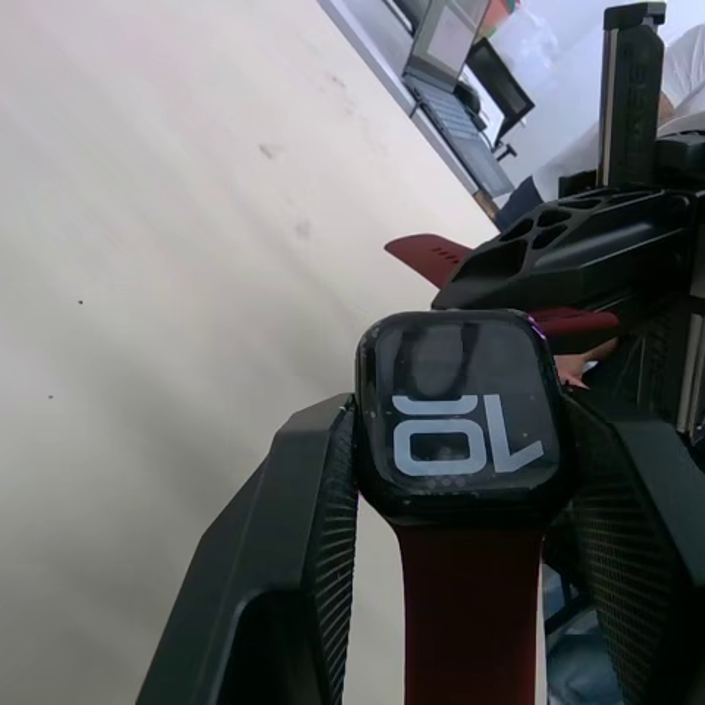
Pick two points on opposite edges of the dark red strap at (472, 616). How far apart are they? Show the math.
True size ≈ 2.1 cm
Opposite edges: (406, 616), (536, 616)
Size in pixels = 536 − 406 = 130 px
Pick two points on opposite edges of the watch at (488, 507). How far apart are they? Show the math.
True size ≈ 2.7 cm
Opposite edges: (375, 507), (560, 507)
Size in pixels = 560 − 375 = 185 px
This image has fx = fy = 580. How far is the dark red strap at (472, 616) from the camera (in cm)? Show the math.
Depth = focal length × true size / size in pixels = 580 × 2.1 / 130 = 9.4 cm
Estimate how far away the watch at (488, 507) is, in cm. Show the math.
Depth = focal length × true size / size in pixels = 580 × 2.7 / 185 = 8.5 cm
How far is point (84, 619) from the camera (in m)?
0.125
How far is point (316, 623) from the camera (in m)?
0.061
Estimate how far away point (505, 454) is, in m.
0.087
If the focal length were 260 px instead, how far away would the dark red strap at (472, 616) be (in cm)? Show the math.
Depth = focal length × true size / size in pixels = 260 × 2.1 / 130 = 4.2 cm
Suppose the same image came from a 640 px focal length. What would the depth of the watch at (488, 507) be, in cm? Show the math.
Depth = focal length × true size / size in pixels = 640 × 2.7 / 185 = 9.3 cm
